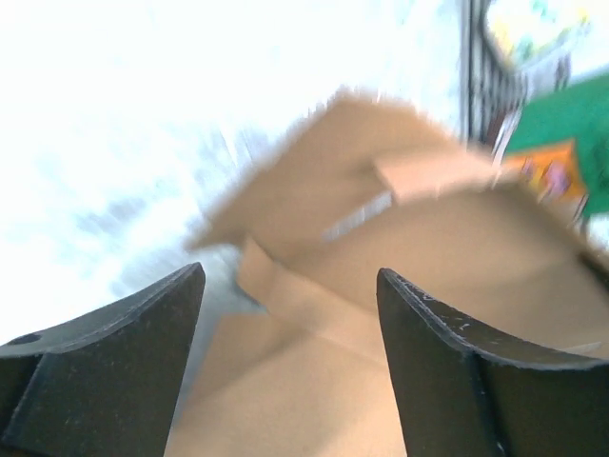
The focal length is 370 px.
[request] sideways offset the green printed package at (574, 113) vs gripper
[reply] right by 0.211 m
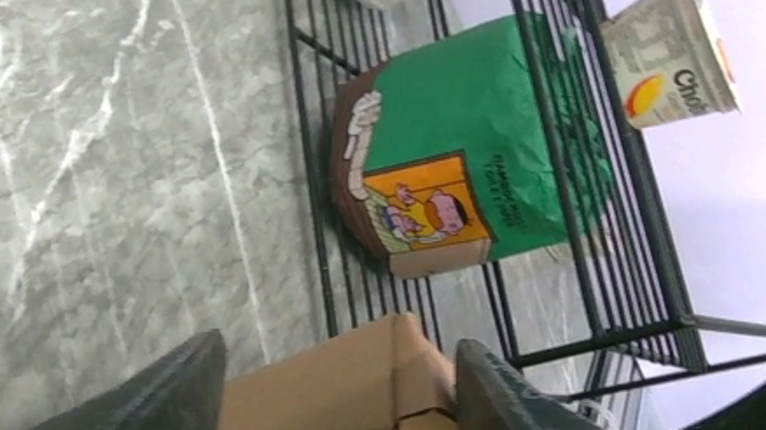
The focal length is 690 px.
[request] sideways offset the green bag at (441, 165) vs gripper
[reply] right by 0.040 m
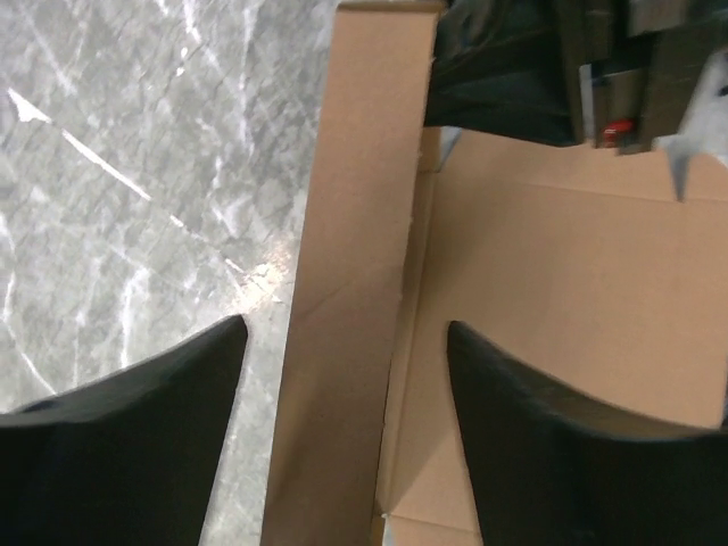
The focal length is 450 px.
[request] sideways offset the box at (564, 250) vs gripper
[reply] right by 0.122 m
